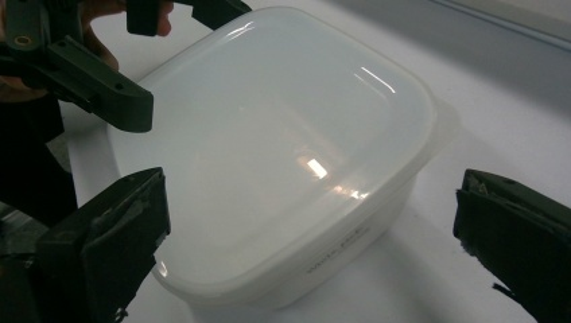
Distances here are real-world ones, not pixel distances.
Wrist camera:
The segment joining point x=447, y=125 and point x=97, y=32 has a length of 373 millimetres.
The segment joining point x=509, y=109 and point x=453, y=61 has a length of 48 millimetres.
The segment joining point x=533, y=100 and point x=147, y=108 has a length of 195 millimetres.
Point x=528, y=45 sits 178 millimetres from the camera.
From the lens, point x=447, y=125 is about 163 millimetres away.
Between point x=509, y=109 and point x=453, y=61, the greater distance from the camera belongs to point x=453, y=61.
